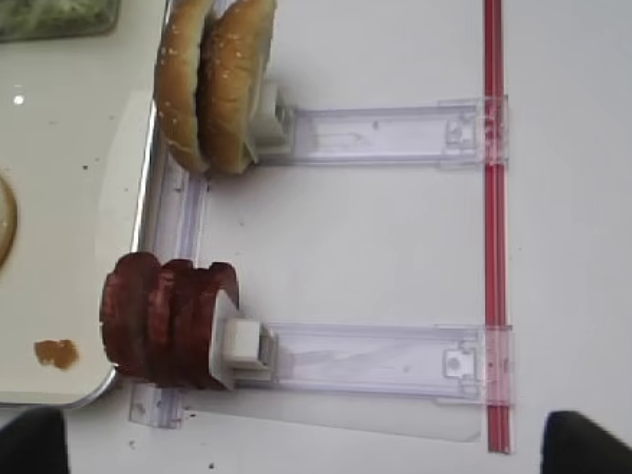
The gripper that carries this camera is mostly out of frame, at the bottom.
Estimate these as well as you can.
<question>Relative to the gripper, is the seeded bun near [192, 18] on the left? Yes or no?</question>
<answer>Yes</answer>
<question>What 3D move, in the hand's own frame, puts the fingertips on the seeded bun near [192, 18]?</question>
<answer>Left 50 millimetres, up 63 millimetres and forward 240 millimetres</answer>
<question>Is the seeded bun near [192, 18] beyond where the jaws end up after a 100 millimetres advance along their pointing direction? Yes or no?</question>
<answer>Yes</answer>
